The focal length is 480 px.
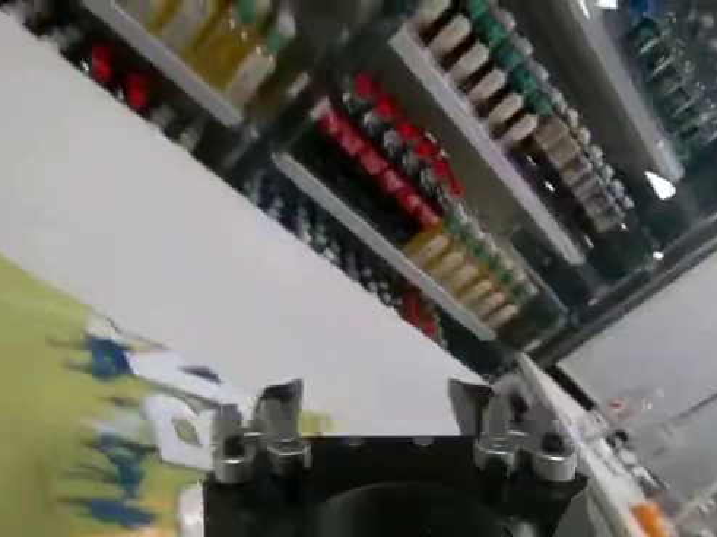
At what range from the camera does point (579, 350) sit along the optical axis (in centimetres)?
286.8

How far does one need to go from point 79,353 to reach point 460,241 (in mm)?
1160

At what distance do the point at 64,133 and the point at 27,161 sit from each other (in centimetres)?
6.4

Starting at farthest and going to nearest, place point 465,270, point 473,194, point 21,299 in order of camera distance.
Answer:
point 473,194
point 465,270
point 21,299

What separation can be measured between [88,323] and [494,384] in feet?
4.24

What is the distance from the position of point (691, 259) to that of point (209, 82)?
8.784ft

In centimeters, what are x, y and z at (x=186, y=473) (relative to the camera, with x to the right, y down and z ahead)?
(-9.6, 11.4, 26.4)

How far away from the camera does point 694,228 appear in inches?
52.31

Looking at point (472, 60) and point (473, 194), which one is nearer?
point (472, 60)

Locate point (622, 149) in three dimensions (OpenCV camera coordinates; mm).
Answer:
(829, -373, 1522)

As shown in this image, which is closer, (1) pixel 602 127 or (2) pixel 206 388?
(2) pixel 206 388

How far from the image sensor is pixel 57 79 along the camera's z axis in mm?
426

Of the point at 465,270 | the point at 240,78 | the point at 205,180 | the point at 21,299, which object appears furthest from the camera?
the point at 465,270

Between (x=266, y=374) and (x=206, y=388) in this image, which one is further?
(x=266, y=374)

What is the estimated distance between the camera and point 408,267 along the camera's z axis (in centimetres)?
131.0

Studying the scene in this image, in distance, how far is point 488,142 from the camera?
3.870 ft

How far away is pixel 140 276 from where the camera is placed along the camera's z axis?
343 millimetres

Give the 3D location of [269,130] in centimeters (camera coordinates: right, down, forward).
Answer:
(-17.7, -27.3, 95.5)

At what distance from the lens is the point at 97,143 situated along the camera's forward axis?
0.41 m

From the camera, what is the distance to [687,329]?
2.96 m

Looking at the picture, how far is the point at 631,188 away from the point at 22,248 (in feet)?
5.35

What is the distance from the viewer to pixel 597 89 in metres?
1.36

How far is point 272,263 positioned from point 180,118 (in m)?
0.80
